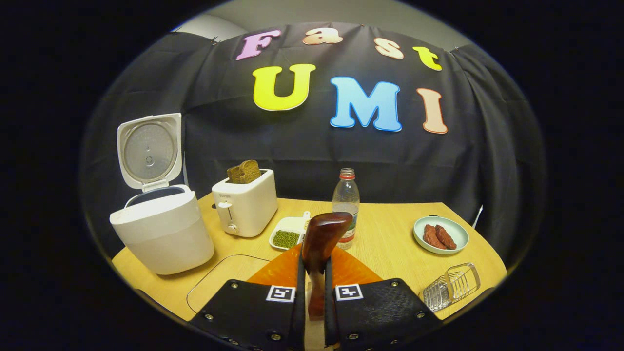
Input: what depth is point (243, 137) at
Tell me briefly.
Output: In camera coordinates, point (243, 137) has a depth of 68.6 cm.
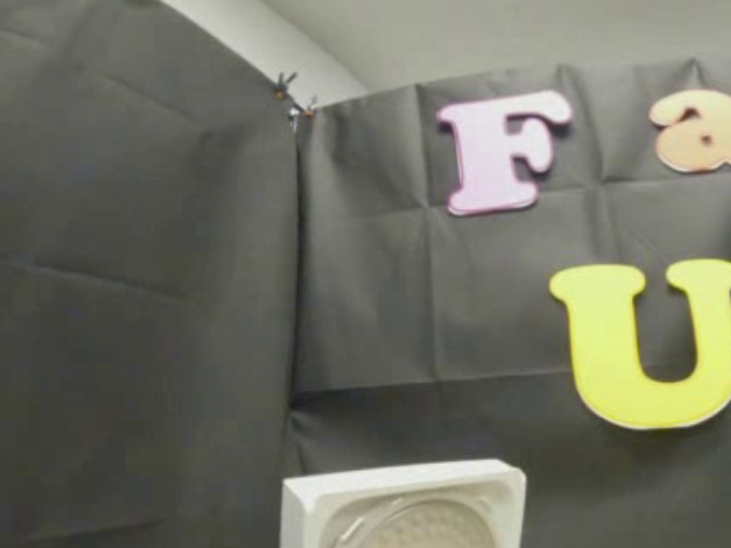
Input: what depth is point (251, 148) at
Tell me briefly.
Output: In camera coordinates, point (251, 148) has a depth of 127.0 cm.
